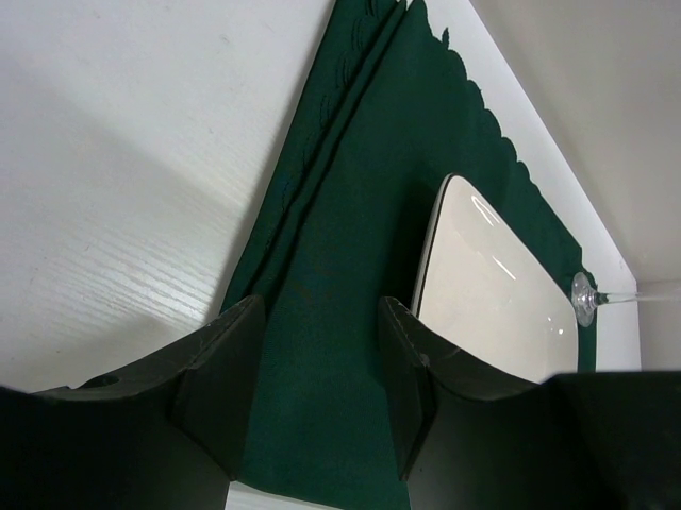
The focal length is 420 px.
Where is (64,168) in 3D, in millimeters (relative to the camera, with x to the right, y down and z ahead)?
(-106, -35, 156)

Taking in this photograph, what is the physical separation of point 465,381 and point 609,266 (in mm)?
739

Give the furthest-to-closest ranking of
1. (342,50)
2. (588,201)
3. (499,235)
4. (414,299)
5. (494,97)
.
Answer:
1. (588,201)
2. (494,97)
3. (499,235)
4. (342,50)
5. (414,299)

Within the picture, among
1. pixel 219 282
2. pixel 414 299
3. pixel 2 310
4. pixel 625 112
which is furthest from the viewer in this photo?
pixel 625 112

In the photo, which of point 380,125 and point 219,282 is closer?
point 219,282

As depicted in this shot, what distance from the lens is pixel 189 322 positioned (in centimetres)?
18.1

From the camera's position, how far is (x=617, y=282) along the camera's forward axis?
27.85 inches

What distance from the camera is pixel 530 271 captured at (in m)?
0.375

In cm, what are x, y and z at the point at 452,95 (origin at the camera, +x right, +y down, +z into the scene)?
(9.5, -14.4, 35.9)

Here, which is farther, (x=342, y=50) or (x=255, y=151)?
(x=342, y=50)

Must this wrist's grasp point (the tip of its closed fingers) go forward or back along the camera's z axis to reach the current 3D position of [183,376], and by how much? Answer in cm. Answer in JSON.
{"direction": "back", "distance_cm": 7.1}

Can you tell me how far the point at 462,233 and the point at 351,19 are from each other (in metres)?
0.168

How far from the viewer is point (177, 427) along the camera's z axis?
0.072 meters

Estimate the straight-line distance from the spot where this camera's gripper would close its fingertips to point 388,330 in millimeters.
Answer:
29

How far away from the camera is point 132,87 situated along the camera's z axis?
17.9 centimetres

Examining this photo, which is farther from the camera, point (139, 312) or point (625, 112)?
point (625, 112)

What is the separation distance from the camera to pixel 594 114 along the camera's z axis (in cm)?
55.9

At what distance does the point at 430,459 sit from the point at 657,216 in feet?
2.642

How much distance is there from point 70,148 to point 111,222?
0.031 m

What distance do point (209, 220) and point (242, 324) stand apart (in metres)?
0.091

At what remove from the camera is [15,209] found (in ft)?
0.472

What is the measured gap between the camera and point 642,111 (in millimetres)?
535

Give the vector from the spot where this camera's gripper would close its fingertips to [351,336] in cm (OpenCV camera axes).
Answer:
(1.1, 2.7, 8.8)

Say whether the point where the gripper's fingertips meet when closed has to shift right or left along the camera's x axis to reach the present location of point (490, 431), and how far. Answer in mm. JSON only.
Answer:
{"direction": "right", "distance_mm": 23}

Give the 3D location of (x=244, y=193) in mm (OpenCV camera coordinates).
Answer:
(-50, -34, 210)

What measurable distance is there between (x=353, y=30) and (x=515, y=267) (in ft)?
0.755

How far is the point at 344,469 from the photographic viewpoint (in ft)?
0.715
